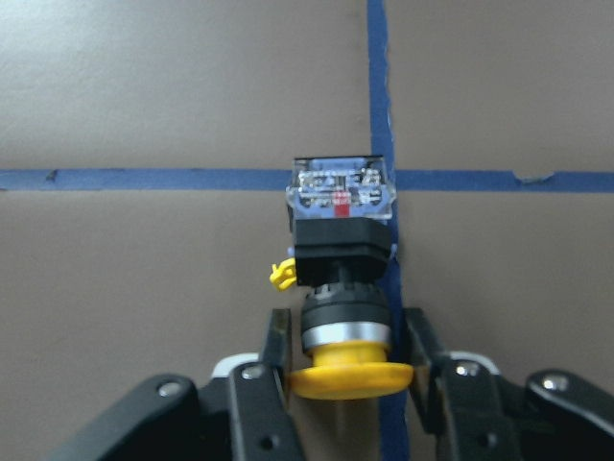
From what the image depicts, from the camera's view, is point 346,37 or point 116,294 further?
point 346,37

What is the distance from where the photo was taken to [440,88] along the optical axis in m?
0.203

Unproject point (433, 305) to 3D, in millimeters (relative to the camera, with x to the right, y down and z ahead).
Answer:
(44, 28, 165)

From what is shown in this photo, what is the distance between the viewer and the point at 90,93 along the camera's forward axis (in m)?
0.204

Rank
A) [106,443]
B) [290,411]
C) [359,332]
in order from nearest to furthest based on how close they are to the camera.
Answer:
1. [106,443]
2. [359,332]
3. [290,411]

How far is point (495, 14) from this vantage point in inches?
8.64

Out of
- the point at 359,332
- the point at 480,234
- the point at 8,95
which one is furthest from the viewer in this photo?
the point at 8,95

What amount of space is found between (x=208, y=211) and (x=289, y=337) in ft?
0.211

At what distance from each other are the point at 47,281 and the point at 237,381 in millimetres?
108

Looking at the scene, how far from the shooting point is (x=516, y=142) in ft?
0.629

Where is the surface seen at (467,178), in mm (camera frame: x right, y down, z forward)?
(63, -21, 186)

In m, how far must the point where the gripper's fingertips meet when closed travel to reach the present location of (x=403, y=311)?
0.022

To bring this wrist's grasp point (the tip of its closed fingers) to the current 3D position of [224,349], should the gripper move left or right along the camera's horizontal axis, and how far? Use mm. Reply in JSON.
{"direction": "left", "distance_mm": 44}

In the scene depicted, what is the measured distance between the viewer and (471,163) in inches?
7.40

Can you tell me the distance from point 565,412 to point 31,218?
0.637 feet

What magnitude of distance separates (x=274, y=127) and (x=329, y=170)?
53 mm

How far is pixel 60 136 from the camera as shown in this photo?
0.642ft

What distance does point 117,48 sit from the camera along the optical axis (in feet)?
0.703

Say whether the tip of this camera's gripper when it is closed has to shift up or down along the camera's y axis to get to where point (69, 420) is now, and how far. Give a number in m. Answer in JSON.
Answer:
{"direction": "down", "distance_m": 0.026}

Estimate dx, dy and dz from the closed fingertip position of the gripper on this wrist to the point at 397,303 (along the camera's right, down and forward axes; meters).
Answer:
(0.019, -0.011, 0.007)

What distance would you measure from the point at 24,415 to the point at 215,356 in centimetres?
6.7

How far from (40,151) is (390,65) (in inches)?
6.30

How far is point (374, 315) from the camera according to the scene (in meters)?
0.136

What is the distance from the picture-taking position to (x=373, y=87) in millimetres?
204

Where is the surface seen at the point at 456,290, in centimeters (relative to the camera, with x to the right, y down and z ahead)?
(5.3, 2.3, 16.8)

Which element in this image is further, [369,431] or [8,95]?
[8,95]

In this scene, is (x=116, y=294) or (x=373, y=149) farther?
(x=373, y=149)
